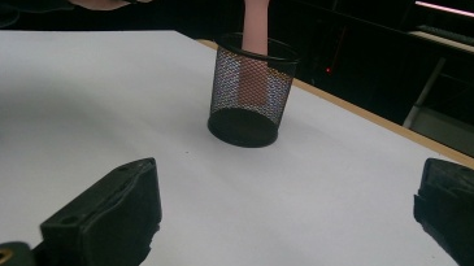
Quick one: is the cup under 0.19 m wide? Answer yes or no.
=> Yes.
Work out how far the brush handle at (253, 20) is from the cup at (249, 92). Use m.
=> ~0.073 m.
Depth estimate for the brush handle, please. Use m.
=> ~0.277 m.
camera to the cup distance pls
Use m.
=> ~0.271 m.
